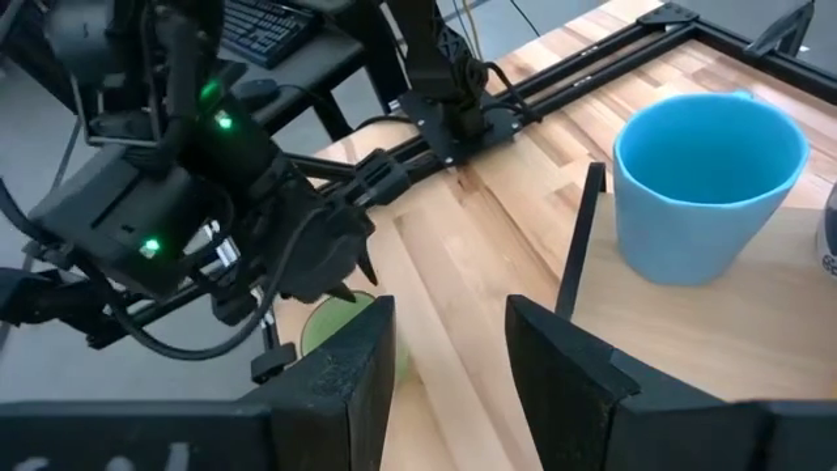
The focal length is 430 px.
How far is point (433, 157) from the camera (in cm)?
62.6
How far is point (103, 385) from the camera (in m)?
1.740
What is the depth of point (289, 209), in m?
0.279
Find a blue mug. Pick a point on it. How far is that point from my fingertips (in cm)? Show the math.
Where the fingertips would meet: at (455, 310), depth ≈ 10.9 cm
Blue mug: at (710, 151), depth ≈ 26.5 cm
Ahead = object depth - fingertip depth = 26.5 - 10.9 = 15.6 cm
Right of the fingertips ≈ 17.6 cm
Down from the fingertips ≈ -7.3 cm
Distance = √(ahead² + right² + down²) = √(15.6² + 17.6² + (-7.3)²) = 24.6 cm
